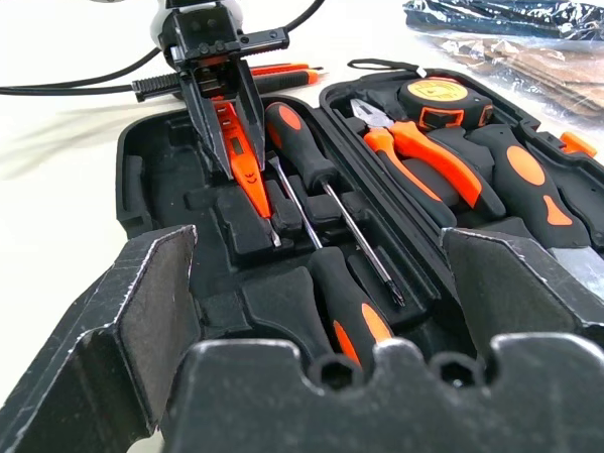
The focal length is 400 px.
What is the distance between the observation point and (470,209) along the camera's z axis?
24.2cm

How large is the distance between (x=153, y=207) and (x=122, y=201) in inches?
0.97

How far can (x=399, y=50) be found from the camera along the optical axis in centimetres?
44.5

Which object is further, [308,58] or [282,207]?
[308,58]

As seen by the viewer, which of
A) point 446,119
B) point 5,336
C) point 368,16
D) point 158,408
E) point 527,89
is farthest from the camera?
point 368,16

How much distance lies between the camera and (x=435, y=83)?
0.321m

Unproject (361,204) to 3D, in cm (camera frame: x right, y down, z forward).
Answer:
(3.5, -1.3, 23.2)

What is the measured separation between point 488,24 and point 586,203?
268 mm

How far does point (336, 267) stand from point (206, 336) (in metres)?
0.069

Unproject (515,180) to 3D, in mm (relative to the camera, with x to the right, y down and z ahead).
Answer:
(129, -28, 243)

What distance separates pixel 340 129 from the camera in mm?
276

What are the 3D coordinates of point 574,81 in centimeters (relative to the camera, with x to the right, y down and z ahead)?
(24.1, -12.9, 35.7)

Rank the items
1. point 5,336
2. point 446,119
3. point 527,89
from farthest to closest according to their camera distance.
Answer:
point 527,89 > point 446,119 > point 5,336

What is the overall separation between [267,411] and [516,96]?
1.345 ft

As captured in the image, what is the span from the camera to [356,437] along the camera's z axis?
4.2 cm

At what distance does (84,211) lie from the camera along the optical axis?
25.3 cm

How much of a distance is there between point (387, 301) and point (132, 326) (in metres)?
0.150

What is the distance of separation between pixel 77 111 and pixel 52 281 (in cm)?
18.6

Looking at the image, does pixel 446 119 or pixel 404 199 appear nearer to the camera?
pixel 404 199

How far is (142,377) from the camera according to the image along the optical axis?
6.3 cm

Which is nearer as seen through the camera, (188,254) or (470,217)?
(188,254)

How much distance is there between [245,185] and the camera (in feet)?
0.787

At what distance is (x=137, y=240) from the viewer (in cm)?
7.8
